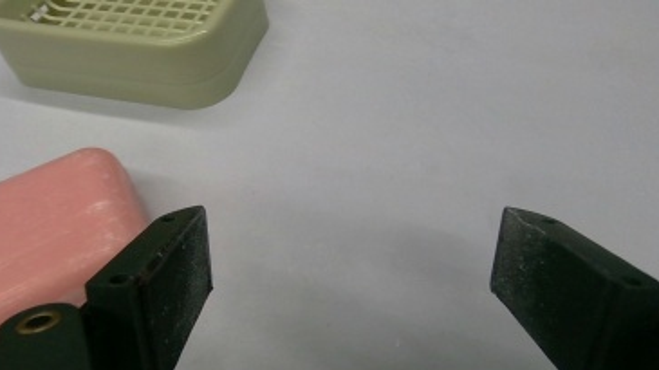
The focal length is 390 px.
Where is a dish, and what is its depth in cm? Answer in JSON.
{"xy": [125, 44], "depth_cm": 16.2}
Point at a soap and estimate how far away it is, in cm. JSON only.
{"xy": [17, 262], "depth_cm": 11.3}
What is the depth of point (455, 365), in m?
0.120
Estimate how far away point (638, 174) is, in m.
0.154
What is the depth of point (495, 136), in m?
0.167
